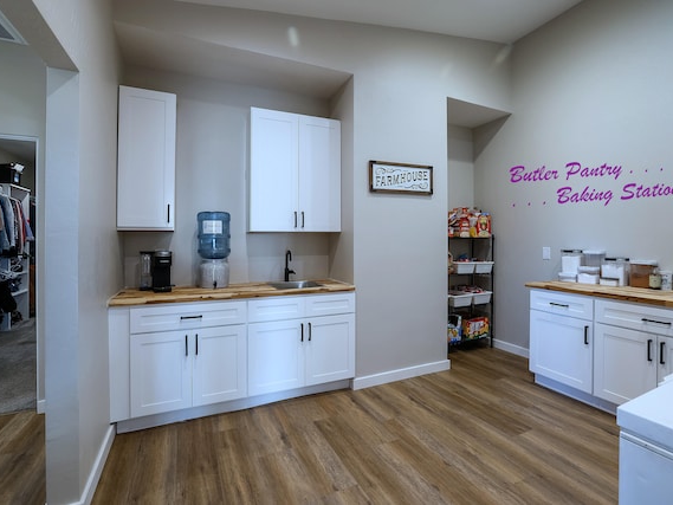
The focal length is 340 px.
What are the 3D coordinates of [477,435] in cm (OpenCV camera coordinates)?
(93, 121, 223)

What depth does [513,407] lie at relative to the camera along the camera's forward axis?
2.60m

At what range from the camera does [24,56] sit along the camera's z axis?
8.88ft

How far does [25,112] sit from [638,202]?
4.93 metres

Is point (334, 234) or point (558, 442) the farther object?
point (334, 234)

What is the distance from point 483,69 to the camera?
3600 mm

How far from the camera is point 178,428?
238 centimetres

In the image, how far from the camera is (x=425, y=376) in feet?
10.7

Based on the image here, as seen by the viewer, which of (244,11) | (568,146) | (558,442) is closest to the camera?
(558,442)

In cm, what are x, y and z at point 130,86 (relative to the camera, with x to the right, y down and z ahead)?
(-162, -131, 273)

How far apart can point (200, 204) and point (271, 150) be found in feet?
2.54

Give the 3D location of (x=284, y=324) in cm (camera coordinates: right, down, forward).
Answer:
(-41, 57, 271)

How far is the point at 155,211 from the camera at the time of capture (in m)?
2.61

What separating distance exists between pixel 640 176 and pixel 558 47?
1.53 meters

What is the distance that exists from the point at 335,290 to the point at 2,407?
2.70 metres

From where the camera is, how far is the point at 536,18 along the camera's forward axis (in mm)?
3250

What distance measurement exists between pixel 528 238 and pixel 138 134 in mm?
3769

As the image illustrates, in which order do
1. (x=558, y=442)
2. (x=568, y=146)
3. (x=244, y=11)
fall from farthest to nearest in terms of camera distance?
1. (x=568, y=146)
2. (x=244, y=11)
3. (x=558, y=442)

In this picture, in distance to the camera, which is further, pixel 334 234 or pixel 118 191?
pixel 334 234

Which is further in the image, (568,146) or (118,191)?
(568,146)

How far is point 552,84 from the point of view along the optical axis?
3.36 meters

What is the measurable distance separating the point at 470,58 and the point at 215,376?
3.83 metres

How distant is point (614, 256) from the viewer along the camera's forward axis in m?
2.92
